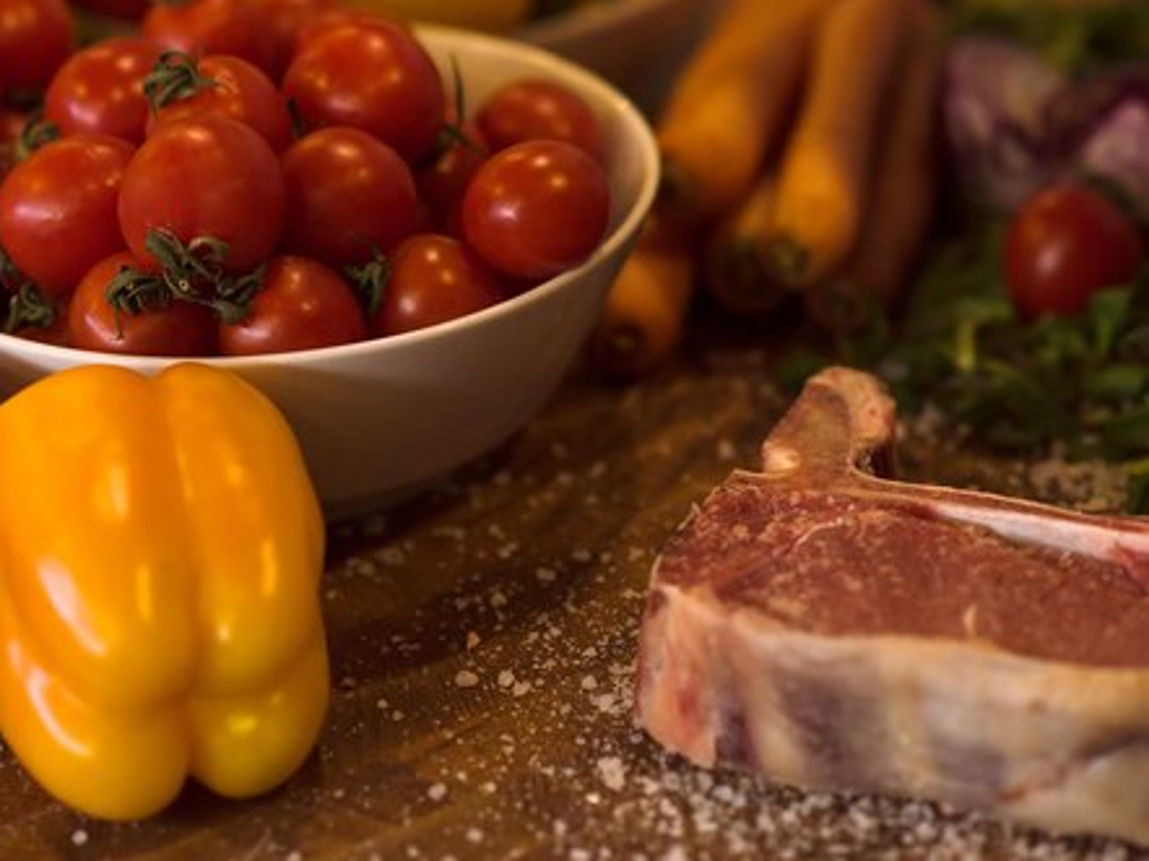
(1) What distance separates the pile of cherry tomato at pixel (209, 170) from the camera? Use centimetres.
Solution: 69 cm.
